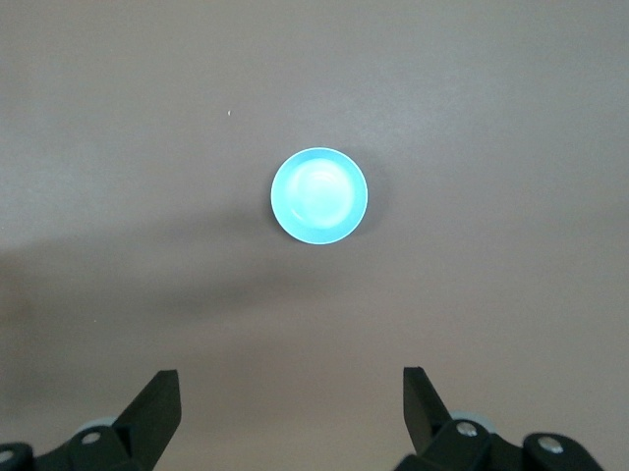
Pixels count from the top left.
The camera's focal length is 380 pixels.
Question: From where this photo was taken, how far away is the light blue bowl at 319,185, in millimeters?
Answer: 509mm

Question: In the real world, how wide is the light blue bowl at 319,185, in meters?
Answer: 0.12m

